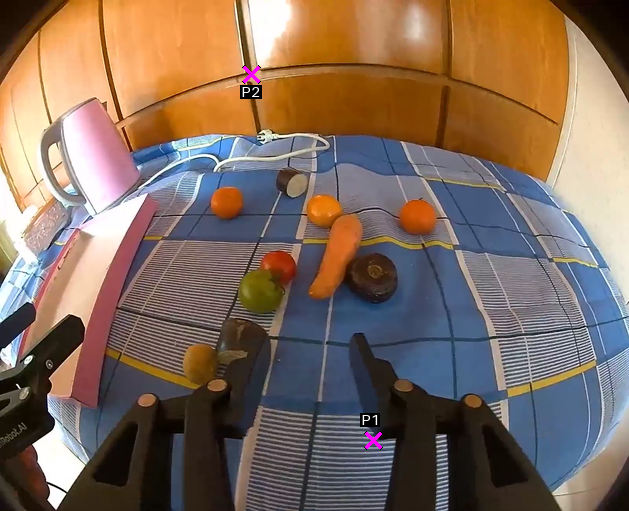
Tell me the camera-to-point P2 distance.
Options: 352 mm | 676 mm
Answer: 352 mm
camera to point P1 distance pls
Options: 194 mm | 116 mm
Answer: 116 mm
